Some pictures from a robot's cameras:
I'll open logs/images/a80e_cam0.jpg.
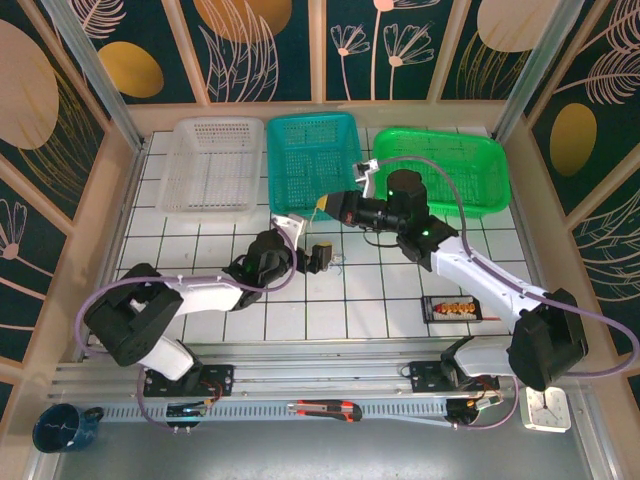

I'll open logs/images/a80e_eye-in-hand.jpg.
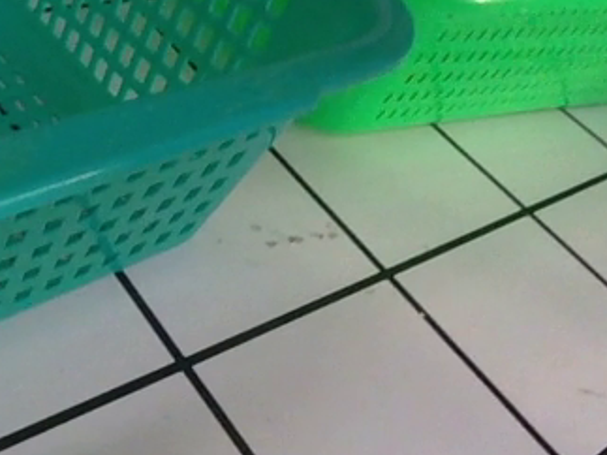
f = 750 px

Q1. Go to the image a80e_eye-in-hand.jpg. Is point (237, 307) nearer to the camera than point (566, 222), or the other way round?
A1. Point (237, 307), by the look of it.

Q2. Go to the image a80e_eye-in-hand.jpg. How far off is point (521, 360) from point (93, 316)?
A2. Around 16.4 centimeters.

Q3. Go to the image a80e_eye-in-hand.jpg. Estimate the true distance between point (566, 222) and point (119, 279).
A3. Close to 22.2 centimeters.

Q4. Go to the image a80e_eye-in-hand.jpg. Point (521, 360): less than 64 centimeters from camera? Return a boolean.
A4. true

